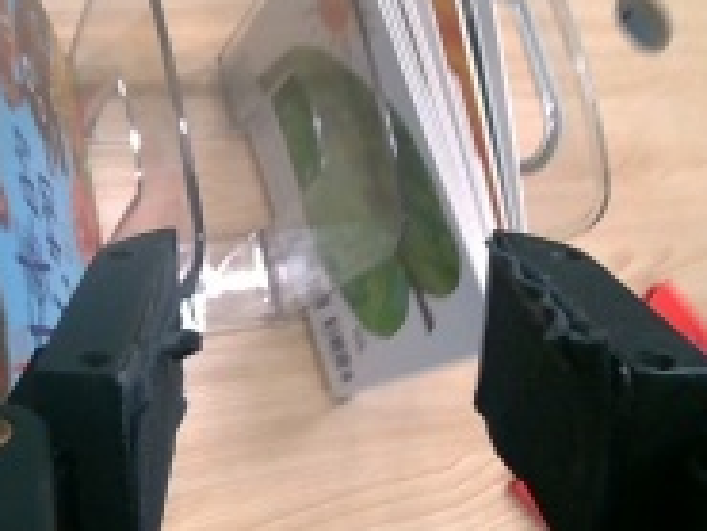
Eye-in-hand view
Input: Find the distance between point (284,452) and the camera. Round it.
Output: Estimated at 39 cm.
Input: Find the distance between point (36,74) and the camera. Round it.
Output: Estimated at 28 cm.
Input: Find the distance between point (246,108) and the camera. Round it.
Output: Estimated at 42 cm.
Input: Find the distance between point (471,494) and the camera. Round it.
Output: Estimated at 43 cm.
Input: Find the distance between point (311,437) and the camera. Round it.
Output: Estimated at 40 cm.
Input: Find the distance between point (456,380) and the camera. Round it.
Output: Estimated at 45 cm.
